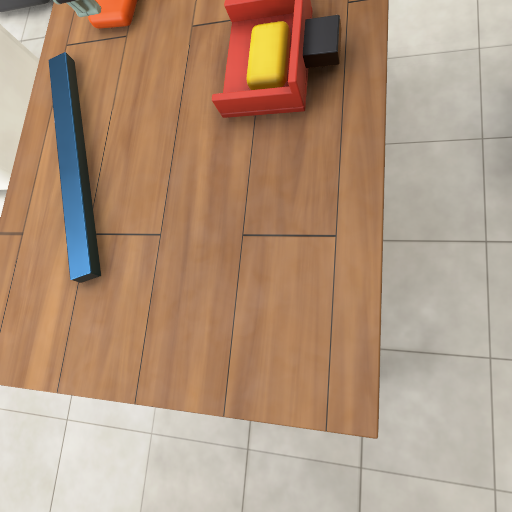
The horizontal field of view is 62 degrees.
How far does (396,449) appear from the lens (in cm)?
105.4

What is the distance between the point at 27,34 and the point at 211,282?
1.94 meters

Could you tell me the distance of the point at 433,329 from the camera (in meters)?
1.10

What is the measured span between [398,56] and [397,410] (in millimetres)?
1052

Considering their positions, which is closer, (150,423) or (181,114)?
(181,114)

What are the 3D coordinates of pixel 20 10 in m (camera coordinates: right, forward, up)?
(-1.066, 1.913, 1.111)

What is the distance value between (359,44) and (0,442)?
1.55 m

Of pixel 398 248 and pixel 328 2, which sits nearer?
pixel 328 2

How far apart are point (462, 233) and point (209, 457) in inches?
36.50

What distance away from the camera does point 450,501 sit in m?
1.00

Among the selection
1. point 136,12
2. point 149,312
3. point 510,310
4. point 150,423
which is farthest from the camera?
point 150,423

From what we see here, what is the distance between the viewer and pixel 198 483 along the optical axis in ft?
3.83

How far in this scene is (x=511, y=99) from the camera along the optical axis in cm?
119.3

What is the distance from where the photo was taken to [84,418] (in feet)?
4.31

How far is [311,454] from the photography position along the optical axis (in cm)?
110.6

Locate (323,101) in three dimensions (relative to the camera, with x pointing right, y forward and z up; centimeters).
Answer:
(8.3, 51.8, 19.0)

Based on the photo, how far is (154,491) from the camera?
3.927 ft

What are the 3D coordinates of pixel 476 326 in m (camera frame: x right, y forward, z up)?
(0.560, 1.073, -0.179)

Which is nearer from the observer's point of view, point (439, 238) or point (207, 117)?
point (207, 117)

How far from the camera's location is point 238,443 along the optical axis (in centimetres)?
116.5

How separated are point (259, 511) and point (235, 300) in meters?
0.88

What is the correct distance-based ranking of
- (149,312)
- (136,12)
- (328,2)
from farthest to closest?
(136,12) → (328,2) → (149,312)

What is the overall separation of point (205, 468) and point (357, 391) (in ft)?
2.98
